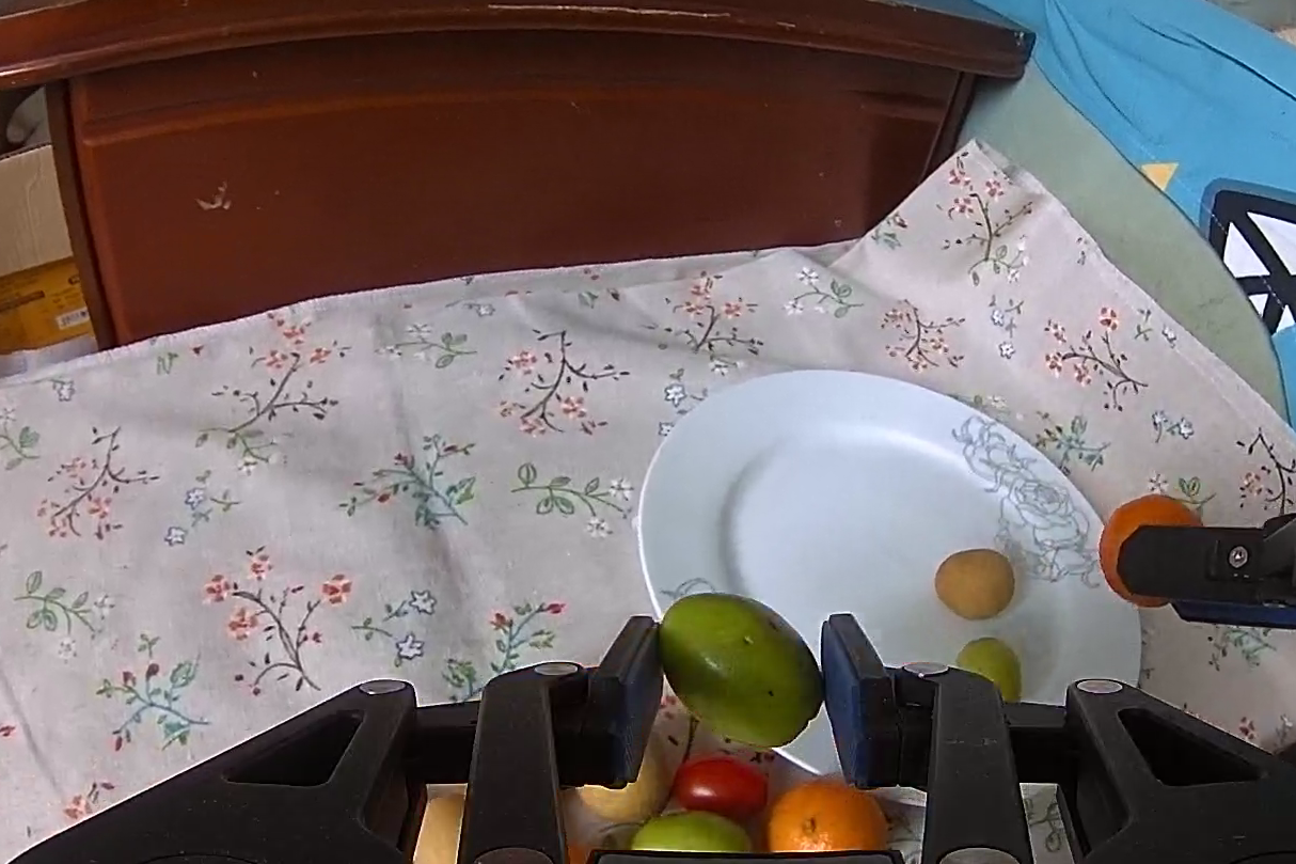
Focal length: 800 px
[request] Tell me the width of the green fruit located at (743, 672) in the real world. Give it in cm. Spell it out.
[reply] three centimetres
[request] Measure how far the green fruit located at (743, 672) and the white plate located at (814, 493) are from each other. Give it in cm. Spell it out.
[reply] nineteen centimetres
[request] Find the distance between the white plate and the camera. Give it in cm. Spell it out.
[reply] thirty-two centimetres
